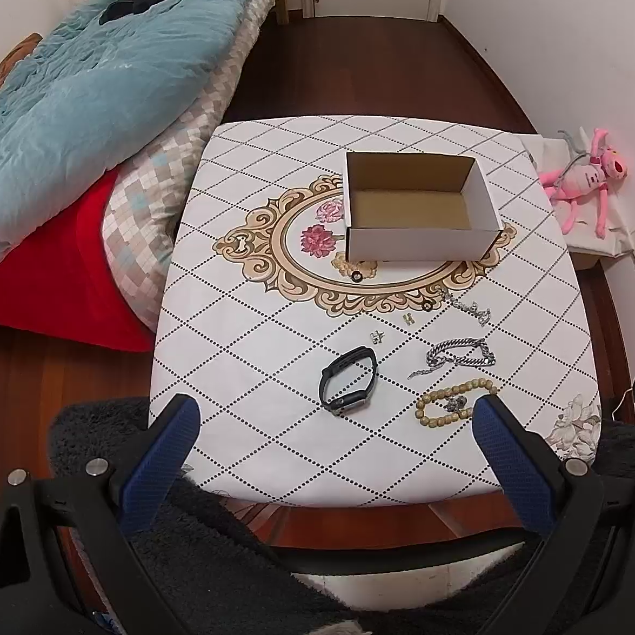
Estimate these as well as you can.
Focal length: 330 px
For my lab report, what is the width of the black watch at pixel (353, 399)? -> 6.6 cm
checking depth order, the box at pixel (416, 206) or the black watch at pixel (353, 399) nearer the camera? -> The black watch
